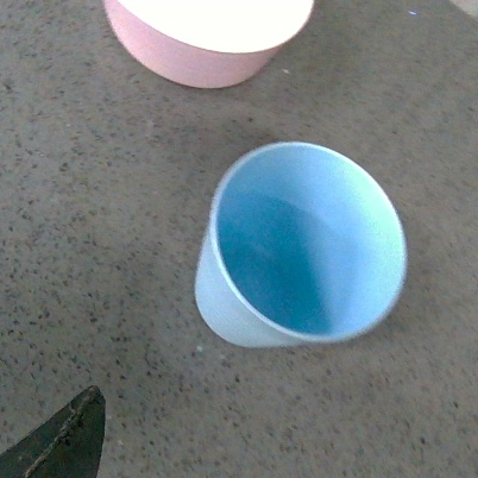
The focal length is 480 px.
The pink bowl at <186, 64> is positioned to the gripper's left.
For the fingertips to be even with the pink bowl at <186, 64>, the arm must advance 0.195 meters.
